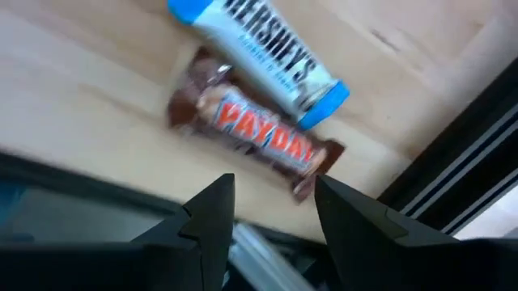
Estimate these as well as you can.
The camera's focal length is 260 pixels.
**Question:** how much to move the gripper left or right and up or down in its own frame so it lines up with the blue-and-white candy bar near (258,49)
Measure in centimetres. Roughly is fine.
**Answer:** 1 to the left, then 5 up

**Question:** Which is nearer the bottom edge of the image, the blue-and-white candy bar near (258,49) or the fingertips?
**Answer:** the fingertips

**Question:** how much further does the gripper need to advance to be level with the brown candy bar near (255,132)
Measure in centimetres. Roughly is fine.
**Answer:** 3

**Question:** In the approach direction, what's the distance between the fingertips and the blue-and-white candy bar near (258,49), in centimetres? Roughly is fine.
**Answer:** 3

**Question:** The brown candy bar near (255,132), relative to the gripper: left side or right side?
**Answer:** left

